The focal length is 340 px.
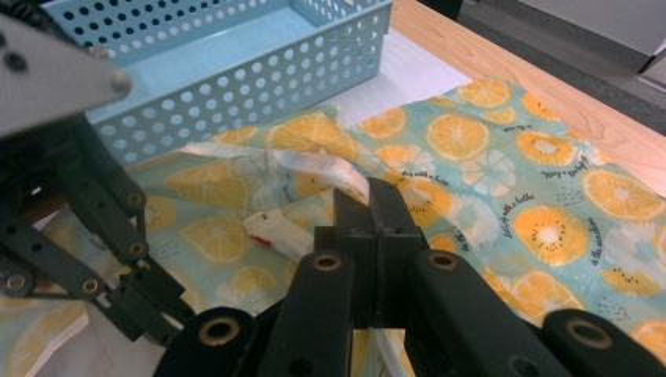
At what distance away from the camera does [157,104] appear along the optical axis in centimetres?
24.5

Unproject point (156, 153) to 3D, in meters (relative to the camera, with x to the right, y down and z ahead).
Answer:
(-0.143, -0.028, 0.276)

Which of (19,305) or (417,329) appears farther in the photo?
(19,305)

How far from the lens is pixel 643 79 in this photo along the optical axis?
4.167 feet

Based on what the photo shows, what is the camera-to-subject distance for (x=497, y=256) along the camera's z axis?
0.239 m

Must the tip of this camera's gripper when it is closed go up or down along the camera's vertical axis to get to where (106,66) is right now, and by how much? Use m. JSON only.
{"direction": "up", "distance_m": 0.045}

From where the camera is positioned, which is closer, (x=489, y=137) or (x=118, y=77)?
(x=118, y=77)

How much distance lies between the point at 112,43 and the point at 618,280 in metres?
0.511

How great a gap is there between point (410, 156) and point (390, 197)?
0.200 m

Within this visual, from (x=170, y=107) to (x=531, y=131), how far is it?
30.0cm

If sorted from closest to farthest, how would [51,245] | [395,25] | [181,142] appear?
[51,245], [181,142], [395,25]

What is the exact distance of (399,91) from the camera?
35.0 centimetres

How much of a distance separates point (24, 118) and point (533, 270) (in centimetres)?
27.4

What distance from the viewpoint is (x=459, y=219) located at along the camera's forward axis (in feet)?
0.832

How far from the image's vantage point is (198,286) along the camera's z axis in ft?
0.714

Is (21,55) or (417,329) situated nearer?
(417,329)

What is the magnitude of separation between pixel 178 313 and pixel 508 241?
0.218 metres

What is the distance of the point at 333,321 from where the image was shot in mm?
54

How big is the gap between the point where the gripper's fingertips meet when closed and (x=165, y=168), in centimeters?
11.3

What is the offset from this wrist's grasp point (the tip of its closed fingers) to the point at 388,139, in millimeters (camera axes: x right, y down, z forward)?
(41, -50, 192)

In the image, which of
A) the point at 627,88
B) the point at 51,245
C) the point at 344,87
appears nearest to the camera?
the point at 51,245

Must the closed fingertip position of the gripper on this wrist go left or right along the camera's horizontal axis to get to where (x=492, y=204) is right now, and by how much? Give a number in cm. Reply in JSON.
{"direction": "right", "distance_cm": 11.4}

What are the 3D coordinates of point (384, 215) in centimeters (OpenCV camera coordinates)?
(1.3, 0.7, 8.7)

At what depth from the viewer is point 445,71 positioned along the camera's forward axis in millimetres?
366

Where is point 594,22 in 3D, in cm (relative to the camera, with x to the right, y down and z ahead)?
(102.3, -64.6, 132.3)

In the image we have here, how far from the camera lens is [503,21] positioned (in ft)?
5.060
